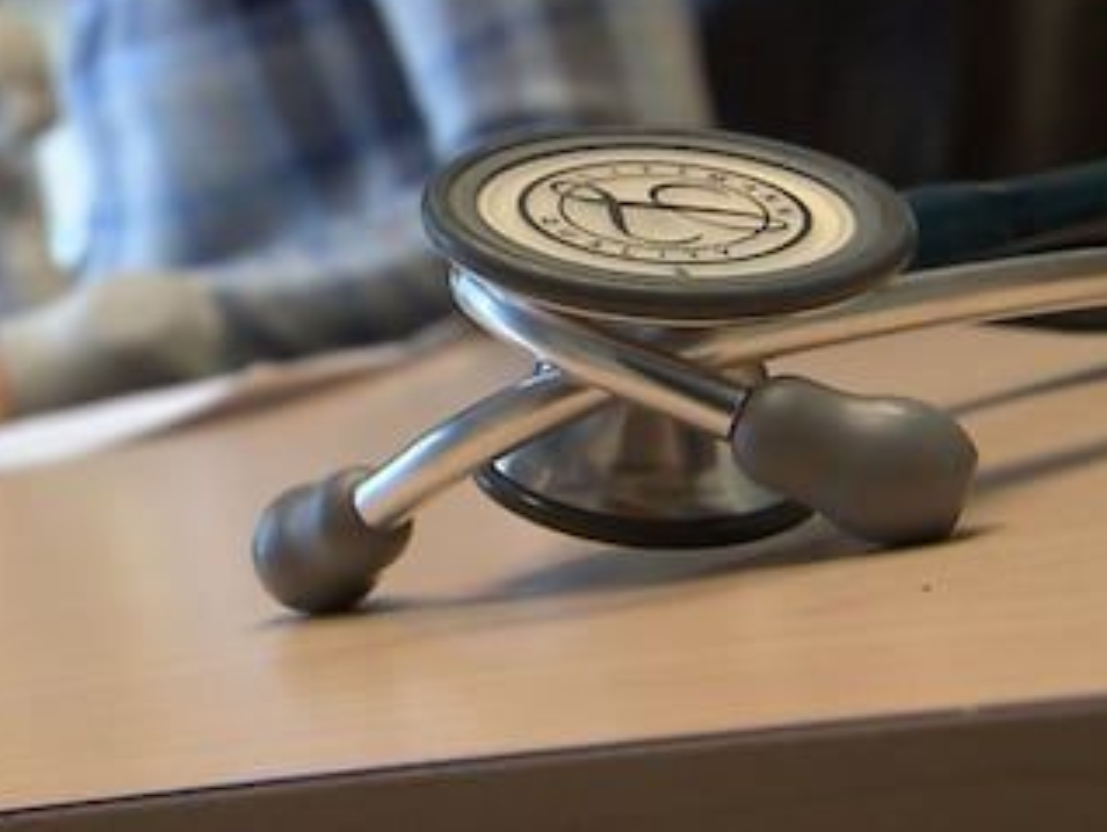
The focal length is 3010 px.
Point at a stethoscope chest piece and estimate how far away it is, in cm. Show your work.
Pixel: (656, 290)
Endpoints: (572, 530), (715, 134)
Apparent size = sqrt((715 - 572)^2 + (530 - 134)^2) = 421 px
Physical size: about 3.7 cm
Depth = focal length * physical size / apparent size = 3010 * 3.7 / 421 = 26.5 cm
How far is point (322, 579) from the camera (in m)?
0.272
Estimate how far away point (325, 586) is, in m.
0.273
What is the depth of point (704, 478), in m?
0.268
